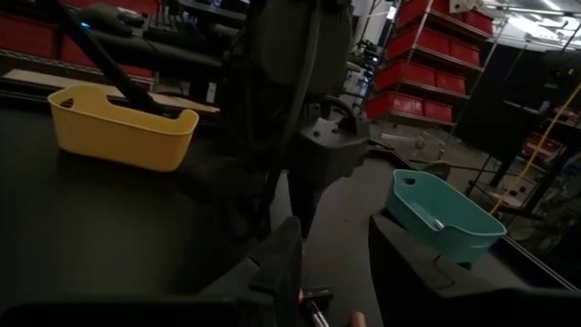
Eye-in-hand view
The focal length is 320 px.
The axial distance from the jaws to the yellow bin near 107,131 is 24.6 centimetres.
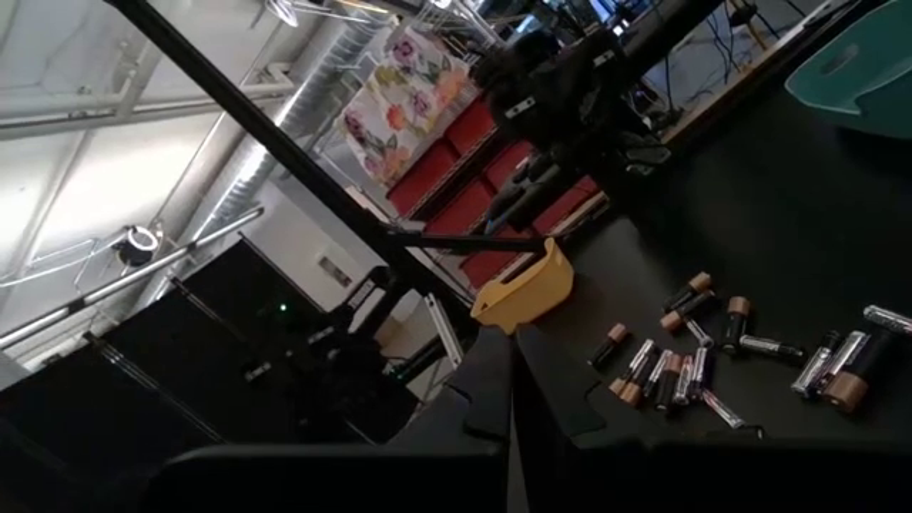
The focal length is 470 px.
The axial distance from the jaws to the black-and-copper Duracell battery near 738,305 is 21.9 centimetres.
